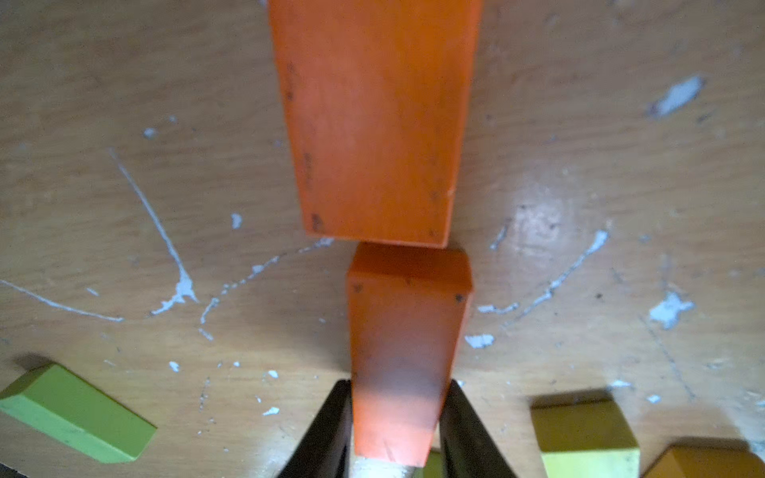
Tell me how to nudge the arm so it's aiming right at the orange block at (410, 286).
4 mm to the right, 53 mm up.

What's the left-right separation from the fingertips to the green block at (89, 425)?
144 mm to the left.

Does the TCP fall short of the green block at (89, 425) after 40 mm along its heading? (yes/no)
No.

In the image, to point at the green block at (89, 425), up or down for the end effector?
Down.

